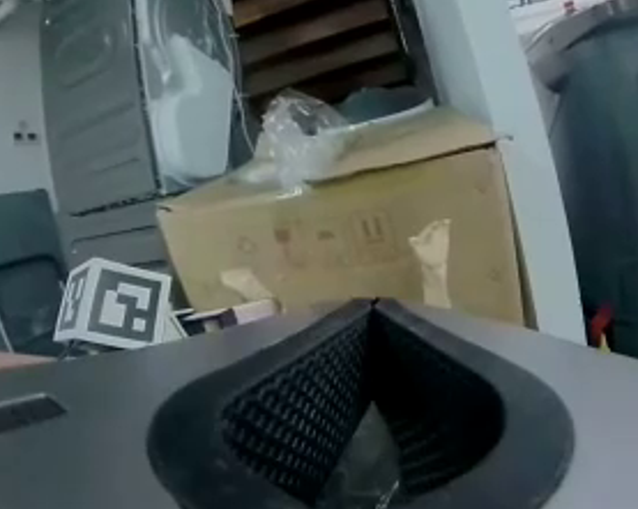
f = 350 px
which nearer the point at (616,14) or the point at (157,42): the point at (616,14)
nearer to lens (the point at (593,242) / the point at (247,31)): the point at (593,242)
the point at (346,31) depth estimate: 179 cm
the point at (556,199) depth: 55 cm
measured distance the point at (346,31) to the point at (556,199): 178 cm
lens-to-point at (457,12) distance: 53 cm
